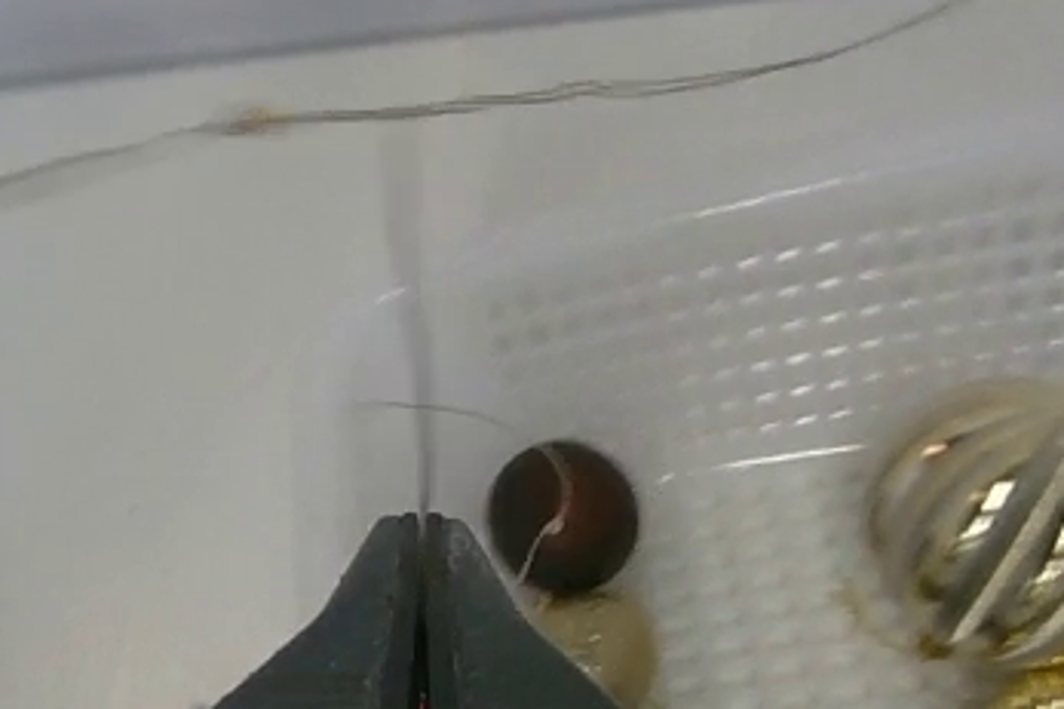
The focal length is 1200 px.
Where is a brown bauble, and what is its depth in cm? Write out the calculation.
Position in the image: (562, 554)
Opposite edges: (509, 463), (617, 571)
Span in pixels = √((617 − 509)² + (571 − 463)²) = 153 px
True span ≈ 4.5 cm
Distance = focal length × true span / span in pixels = 1200 × 4.5 / 153 = 35.3 cm
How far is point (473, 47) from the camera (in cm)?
51.7
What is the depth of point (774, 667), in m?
0.356
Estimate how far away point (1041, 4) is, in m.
0.446
